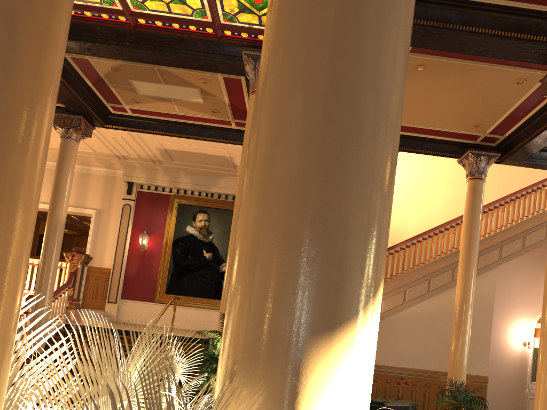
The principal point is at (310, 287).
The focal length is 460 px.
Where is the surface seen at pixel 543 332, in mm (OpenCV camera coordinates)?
(3000, 579, 5952)

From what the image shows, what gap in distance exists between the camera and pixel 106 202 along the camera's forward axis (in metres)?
14.8

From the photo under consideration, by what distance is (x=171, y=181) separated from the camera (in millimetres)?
14331

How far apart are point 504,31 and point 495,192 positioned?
10.4 m

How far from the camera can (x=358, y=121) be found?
94 cm

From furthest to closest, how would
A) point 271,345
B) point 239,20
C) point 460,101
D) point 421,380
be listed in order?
point 421,380 > point 460,101 > point 239,20 > point 271,345

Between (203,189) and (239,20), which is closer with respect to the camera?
(239,20)

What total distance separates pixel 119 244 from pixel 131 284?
1.29 m

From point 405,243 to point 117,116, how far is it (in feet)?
23.5

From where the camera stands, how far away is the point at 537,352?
15288mm

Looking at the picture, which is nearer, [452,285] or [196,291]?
[452,285]

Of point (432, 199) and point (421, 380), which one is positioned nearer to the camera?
point (421, 380)

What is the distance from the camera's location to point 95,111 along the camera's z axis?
9662mm

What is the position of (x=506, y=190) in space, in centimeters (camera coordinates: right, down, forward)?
(649, -325, 1548)

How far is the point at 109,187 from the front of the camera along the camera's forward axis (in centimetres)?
1484

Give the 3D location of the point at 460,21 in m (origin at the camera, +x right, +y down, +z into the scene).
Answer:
(1.81, -3.29, 5.73)

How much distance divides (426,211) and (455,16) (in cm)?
982

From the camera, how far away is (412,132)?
9.45 m

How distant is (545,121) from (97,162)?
12.3 metres

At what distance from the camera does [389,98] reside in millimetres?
986

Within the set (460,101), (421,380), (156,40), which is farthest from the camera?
(421,380)

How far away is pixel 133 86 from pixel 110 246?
7.09 m

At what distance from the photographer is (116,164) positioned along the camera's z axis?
46.7 ft
